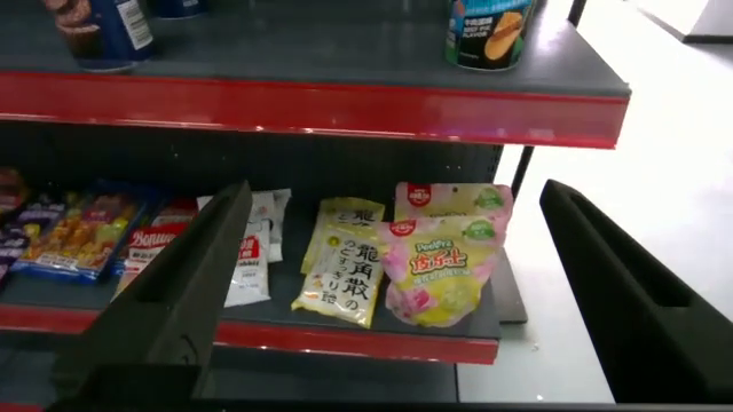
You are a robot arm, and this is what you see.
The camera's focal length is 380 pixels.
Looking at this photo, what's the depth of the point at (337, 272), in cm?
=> 64.6 centimeters
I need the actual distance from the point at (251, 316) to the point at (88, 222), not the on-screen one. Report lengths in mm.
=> 390 millimeters
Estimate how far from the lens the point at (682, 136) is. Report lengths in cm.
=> 188.6 centimeters
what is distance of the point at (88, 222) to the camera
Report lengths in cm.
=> 71.5 centimeters
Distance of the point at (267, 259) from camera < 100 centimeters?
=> Yes
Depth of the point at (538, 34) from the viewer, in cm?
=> 36.6 centimeters
